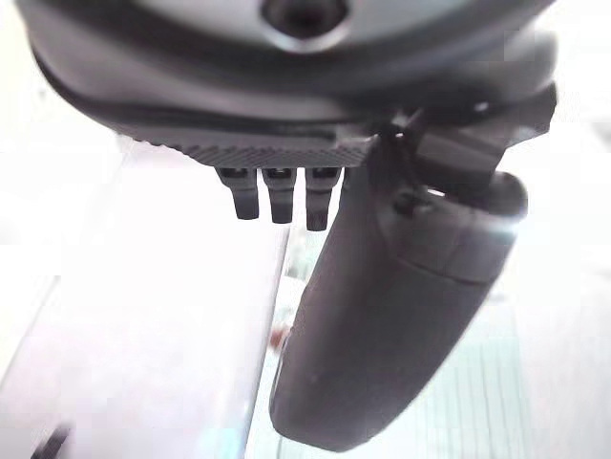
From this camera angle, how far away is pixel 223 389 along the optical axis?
0.435 m

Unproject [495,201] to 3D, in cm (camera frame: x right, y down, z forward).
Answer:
(3.8, -0.8, 5.8)

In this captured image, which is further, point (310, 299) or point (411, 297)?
point (310, 299)

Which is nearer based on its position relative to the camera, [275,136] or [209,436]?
[275,136]

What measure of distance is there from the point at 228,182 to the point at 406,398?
100mm

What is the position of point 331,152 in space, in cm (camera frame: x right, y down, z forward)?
(0.6, -2.0, 6.7)

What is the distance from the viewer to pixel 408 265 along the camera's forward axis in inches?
2.53

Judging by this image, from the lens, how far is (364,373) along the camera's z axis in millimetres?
83

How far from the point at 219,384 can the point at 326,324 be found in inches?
16.69

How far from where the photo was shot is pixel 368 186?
6.6 cm

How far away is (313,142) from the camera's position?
0.204ft

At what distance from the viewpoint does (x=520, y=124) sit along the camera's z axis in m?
0.051

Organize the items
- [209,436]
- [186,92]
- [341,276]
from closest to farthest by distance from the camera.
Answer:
[186,92], [341,276], [209,436]

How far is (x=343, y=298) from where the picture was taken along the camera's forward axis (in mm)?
77

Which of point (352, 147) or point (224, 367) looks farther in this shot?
point (224, 367)

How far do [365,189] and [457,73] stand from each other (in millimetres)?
27

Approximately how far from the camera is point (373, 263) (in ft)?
0.224

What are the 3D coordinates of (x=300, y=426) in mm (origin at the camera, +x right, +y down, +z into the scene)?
(-2, 67, 104)

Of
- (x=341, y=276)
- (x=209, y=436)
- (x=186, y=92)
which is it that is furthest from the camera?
(x=209, y=436)

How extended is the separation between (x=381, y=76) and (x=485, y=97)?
1.9cm

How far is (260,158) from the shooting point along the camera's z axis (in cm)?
7.2

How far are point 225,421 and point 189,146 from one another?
0.465m
